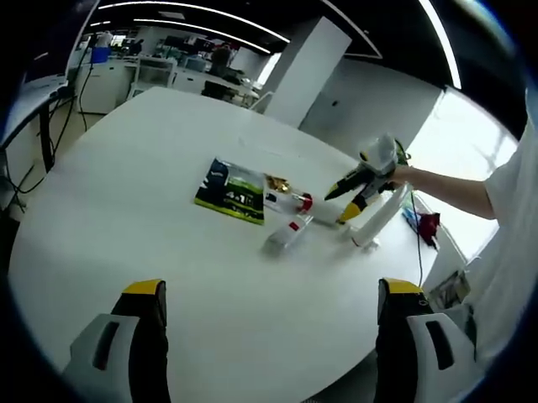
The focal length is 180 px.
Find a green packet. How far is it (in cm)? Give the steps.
Position in the image: (230, 191)
Endpoints: (203, 180), (263, 199)
Apparent size = √((263 − 203)² + (199 − 180)²) = 63 px
Physical size ≈ 11.6 cm
Distance = focal length × physical size ÷ apparent size = 180 × 11.6 ÷ 63 = 33.1 cm
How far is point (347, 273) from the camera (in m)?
0.29
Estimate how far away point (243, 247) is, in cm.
23.6
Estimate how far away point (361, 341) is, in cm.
18.2
